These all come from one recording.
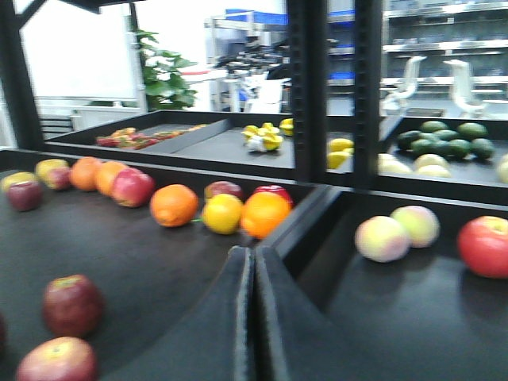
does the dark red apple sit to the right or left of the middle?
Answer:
left
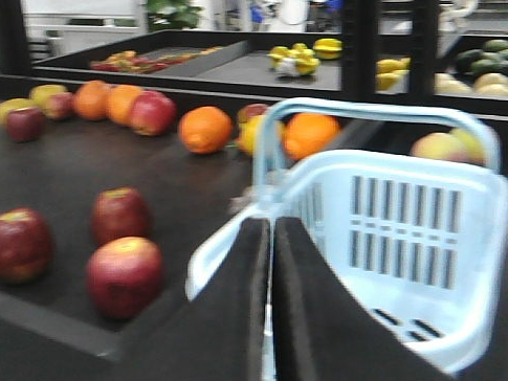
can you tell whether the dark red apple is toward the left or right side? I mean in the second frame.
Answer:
left
